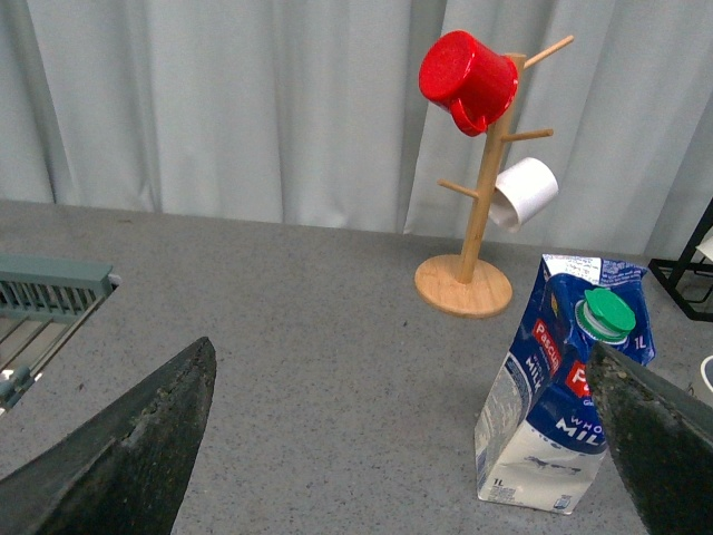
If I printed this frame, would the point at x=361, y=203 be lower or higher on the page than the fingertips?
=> Higher.
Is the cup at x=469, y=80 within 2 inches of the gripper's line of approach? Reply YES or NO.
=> NO.
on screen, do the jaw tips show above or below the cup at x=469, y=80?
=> Below.
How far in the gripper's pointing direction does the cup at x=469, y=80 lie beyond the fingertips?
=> Approx. 34.9 centimetres.
